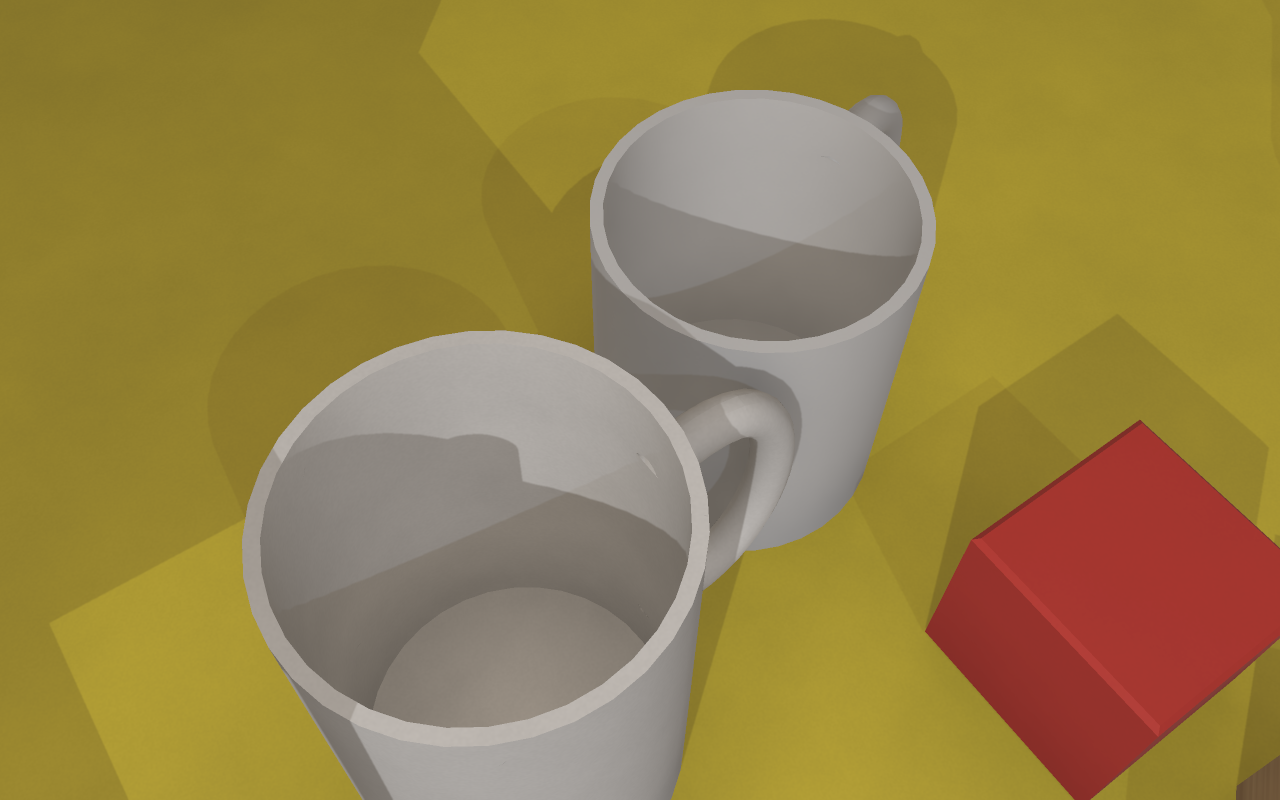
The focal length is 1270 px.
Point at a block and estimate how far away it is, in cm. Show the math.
Location: (1110, 608)
Endpoints: (993, 706), (1226, 499)
Apparent size = √((1226 − 993)² + (706 − 499)²) = 312 px
Real size ≈ 7.3 cm
Distance from the camera = focal length × real size ÷ apparent size = 1270 × 7.3 ÷ 312 = 29.7 cm
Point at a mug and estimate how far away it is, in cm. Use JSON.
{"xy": [500, 566], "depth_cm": 31.6}
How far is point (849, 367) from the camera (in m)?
0.274
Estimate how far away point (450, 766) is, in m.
0.204
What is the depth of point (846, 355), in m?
0.269
